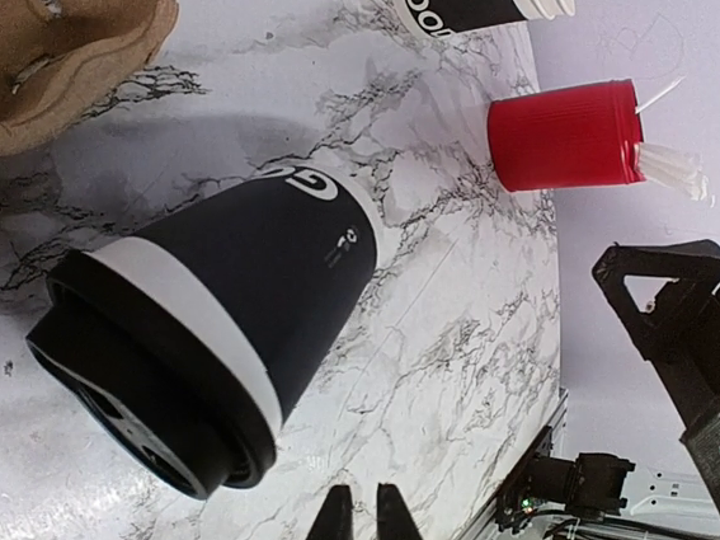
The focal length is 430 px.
### So how much further back is the spot at pixel 419,278 than the spot at pixel 280,207, then? (in cm)
About 17.9 cm.

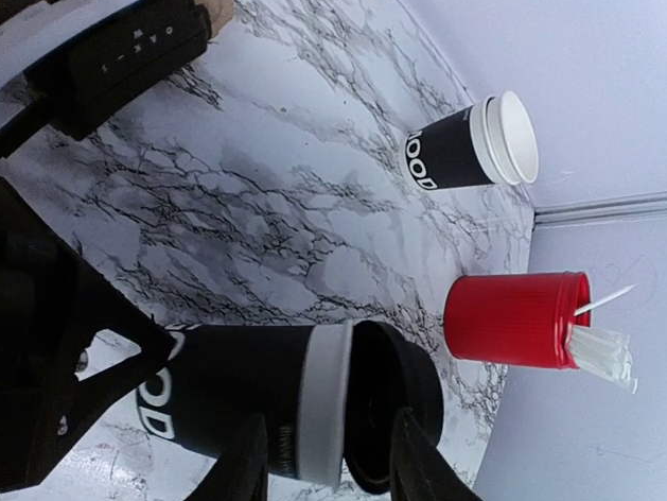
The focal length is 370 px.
### So how much further back is the spot at pixel 380,263 than the spot at pixel 130,80, then? (in cm)
About 26.6 cm.

